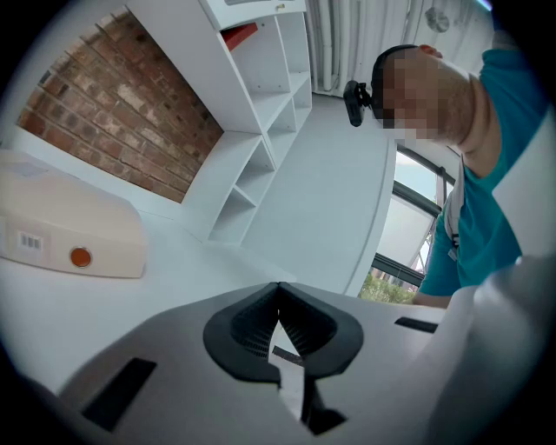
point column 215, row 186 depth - 495 mm
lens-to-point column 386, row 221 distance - 1219 mm
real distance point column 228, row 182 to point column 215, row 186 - 62 mm
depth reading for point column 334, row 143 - 1082 mm
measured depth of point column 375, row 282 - 1102 mm
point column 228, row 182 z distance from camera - 485 mm
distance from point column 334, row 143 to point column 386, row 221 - 1007 mm
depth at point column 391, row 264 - 1003 mm
